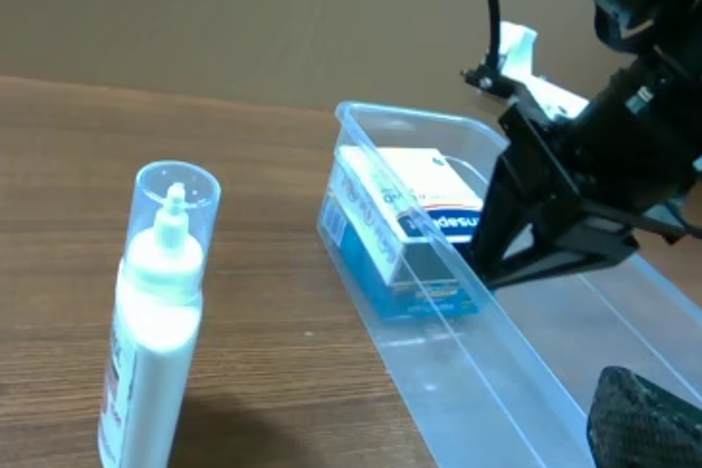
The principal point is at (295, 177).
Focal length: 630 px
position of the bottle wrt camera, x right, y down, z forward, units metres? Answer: (-0.046, 0.043, 0.215)
